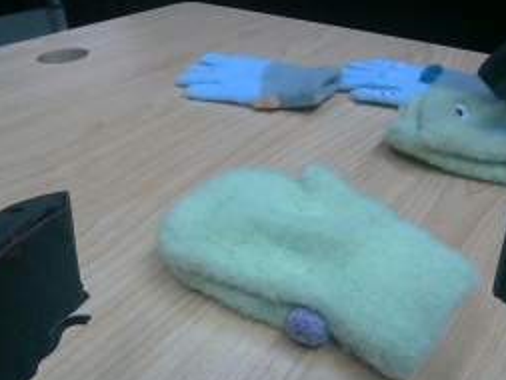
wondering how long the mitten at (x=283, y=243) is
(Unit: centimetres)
I'd guess 11 cm.
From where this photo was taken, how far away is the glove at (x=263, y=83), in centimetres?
I'd estimate 32 cm.
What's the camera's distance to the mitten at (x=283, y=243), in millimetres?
Its depth is about 163 mm.
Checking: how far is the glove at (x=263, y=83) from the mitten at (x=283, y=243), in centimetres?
~19 cm
